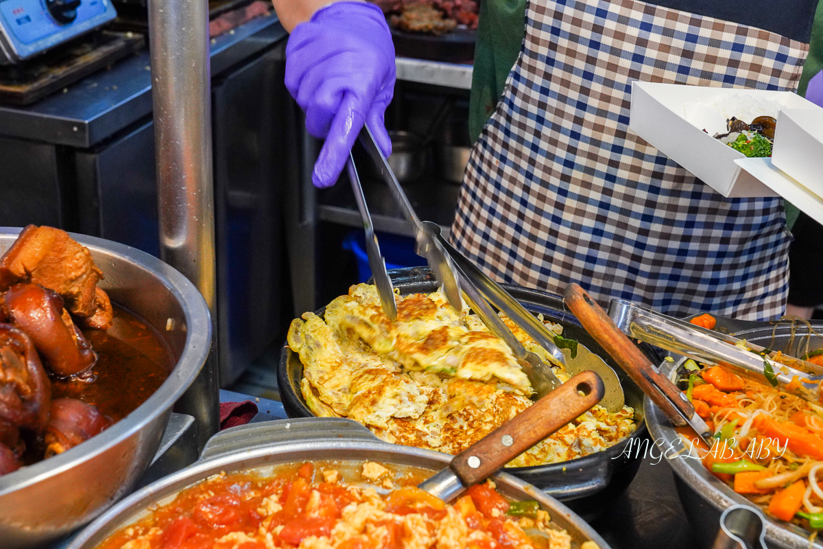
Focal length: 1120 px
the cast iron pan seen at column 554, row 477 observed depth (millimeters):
909
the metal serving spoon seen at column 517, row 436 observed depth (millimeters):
868
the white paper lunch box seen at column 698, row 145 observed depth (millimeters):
1080
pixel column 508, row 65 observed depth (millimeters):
1429
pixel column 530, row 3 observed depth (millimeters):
1359
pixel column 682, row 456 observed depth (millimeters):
890
